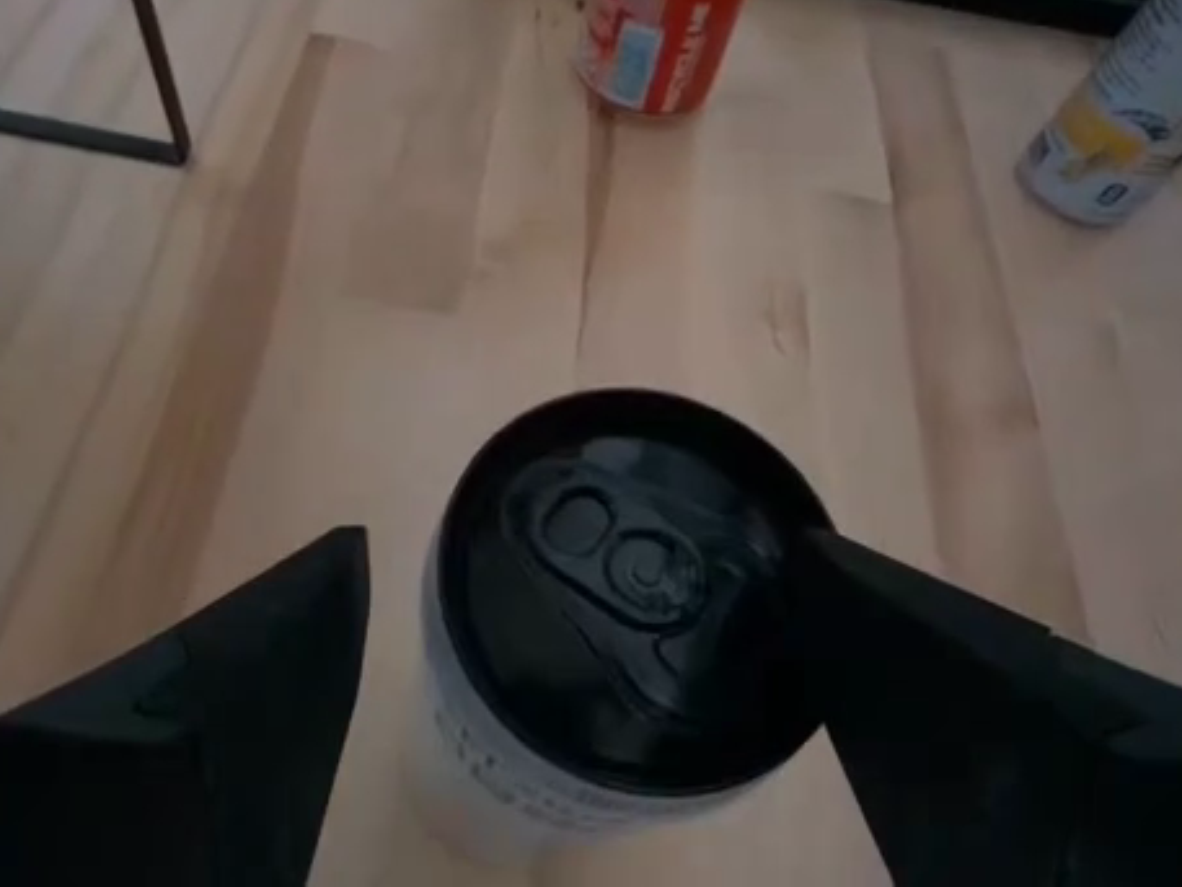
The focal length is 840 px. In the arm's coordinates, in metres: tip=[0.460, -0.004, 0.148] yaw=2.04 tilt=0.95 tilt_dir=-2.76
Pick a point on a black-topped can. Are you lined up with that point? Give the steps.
Black-topped can: pixel (632, 601)
Where the gripper would land, going straight down: (597, 576)
Offset right in the picture: about 0.005 m
Offset up in the picture: about -0.004 m
Picture right, in the arm's axes = (cos(yaw), sin(yaw)) = (cos(2.04), sin(2.04)) = (-0.452, 0.892)
Picture up, in the arm's axes = (-sin(yaw), cos(yaw)) = (-0.892, -0.452)
Move = offset right * picture right + offset up * picture up = 0.005 * (-0.452, 0.892) + (-0.004) * (-0.892, -0.452) = (0.001, 0.006) m
Goal = tip + move = (0.460, -0.004) + (0.001, 0.006) = (0.461, 0.002) m
Length of the move = sqrt(0.001^2 + 0.006^2) = 0.006 m
Lined up (within 0.02 m)? 0.006 < 0.02, so yes
